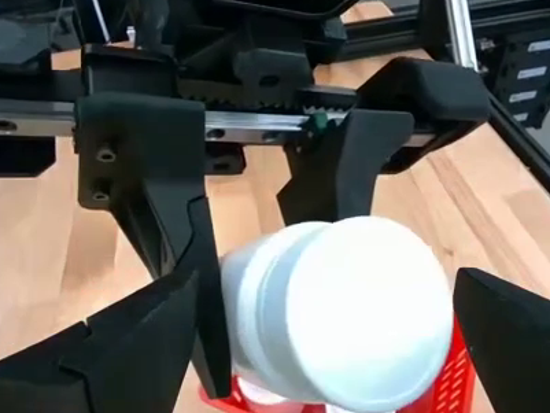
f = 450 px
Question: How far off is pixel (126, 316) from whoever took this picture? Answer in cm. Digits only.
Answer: 7.7

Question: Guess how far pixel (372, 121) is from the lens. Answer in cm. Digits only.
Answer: 15.1

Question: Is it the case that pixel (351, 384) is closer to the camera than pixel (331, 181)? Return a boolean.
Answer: true

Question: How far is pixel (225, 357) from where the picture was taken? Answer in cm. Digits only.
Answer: 11.9

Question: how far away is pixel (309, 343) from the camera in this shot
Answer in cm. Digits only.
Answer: 8.3

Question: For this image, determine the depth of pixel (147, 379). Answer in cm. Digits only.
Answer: 7.6

